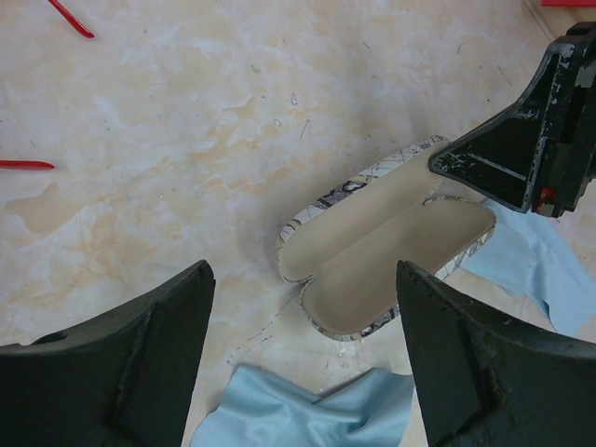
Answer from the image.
how much left or right till im lined up with the light blue cloth near <264, 412>
Give it in m.
left: 0.026 m

